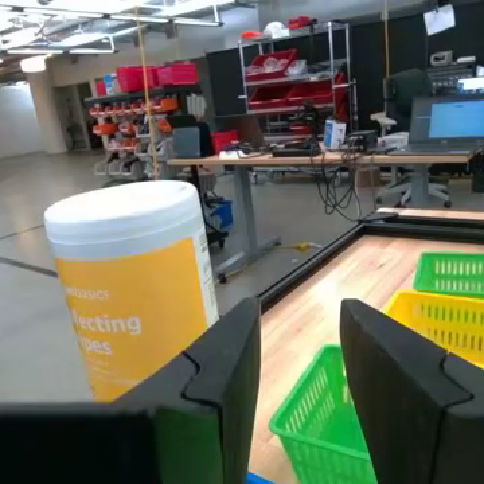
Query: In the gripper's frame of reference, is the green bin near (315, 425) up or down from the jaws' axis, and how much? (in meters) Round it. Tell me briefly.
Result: Move the gripper 0.20 m down.
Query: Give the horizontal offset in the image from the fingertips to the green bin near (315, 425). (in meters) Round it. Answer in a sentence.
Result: The sideways correction needed to align the end effector with the green bin near (315, 425) is 0.03 m right.
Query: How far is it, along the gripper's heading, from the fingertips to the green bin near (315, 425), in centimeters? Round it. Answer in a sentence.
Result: The gripper's remaining advance to be level with the green bin near (315, 425) is 18 cm.
